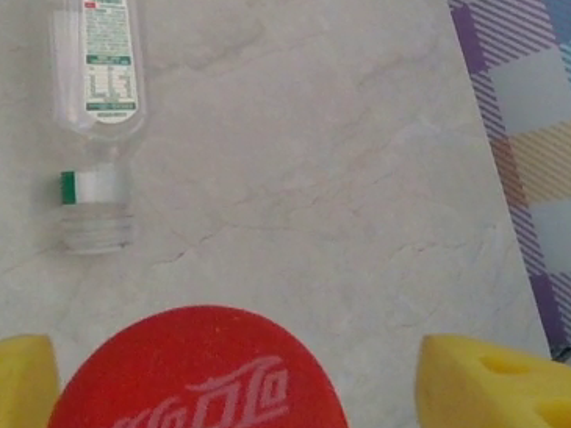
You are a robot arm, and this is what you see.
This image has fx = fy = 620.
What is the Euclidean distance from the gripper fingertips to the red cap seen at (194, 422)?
Roughly 2.7 cm
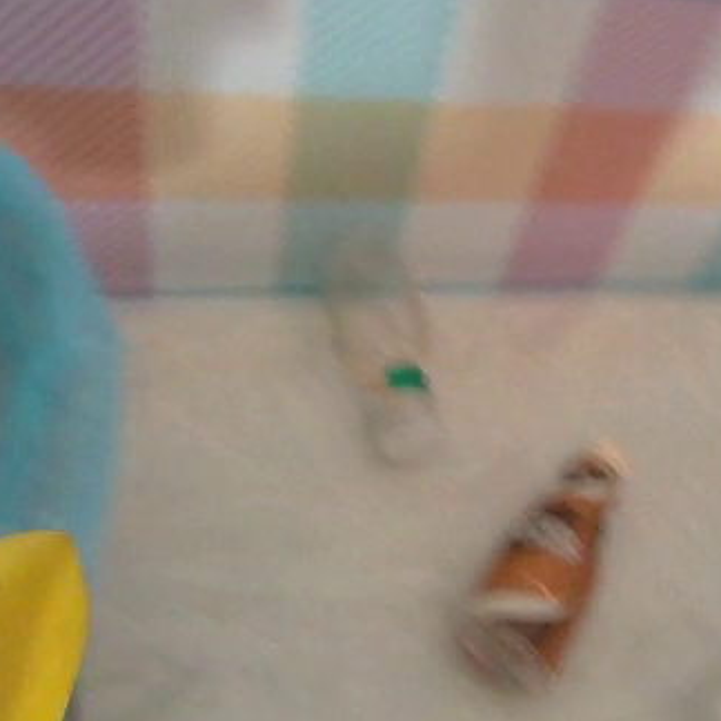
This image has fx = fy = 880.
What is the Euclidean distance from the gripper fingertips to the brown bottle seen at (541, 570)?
Roughly 40.4 cm
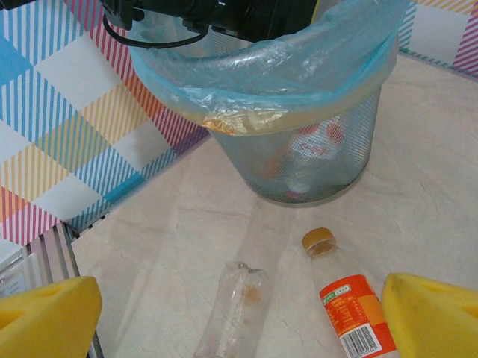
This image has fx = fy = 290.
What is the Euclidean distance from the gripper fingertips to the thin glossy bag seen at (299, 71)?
Roughly 17.6 cm
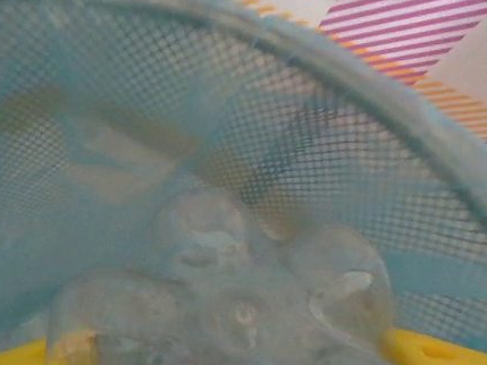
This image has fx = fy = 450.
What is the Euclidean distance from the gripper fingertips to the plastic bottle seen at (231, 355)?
Roughly 2.8 cm
